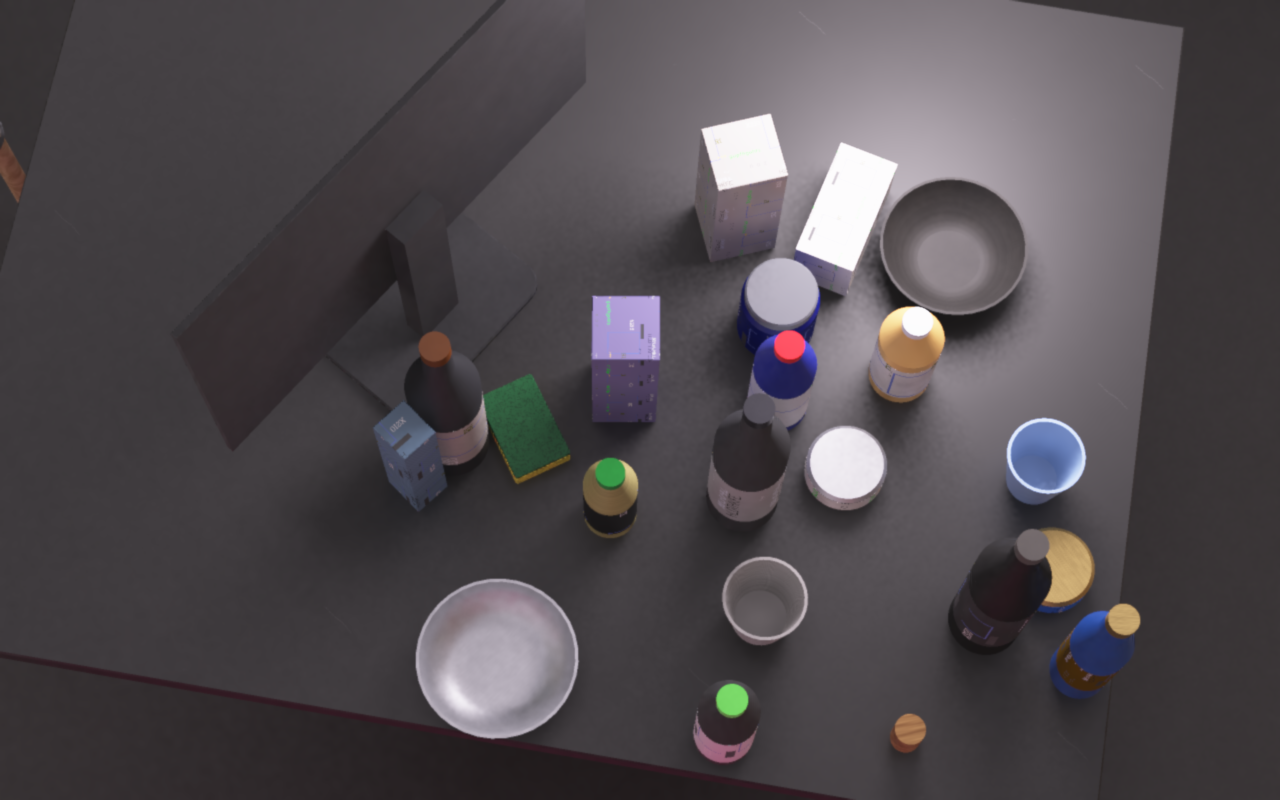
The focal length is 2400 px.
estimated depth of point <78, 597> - 8.2 feet
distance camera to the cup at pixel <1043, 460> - 8.4 feet
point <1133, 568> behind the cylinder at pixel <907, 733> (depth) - 3.4 feet
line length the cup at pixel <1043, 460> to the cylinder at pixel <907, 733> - 1.1 feet
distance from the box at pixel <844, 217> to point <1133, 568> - 3.6 feet
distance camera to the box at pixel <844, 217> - 8.4 feet
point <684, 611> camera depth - 8.2 feet
